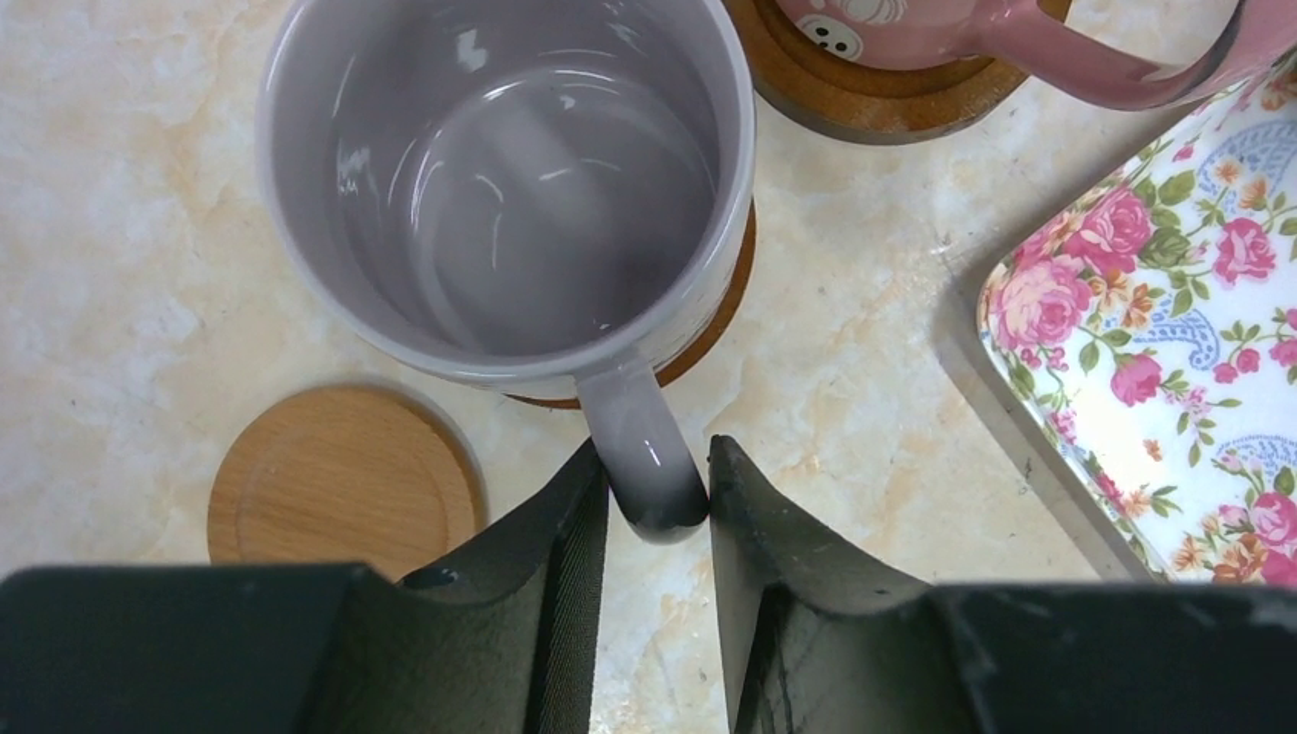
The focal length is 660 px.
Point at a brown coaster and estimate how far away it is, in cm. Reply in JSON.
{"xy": [344, 485], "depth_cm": 21.1}
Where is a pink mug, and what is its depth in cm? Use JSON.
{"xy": [889, 34], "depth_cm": 17.2}
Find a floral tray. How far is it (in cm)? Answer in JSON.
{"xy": [1137, 312], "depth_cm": 20.1}
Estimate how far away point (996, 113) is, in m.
0.207
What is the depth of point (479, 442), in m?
0.214
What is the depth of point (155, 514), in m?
0.219
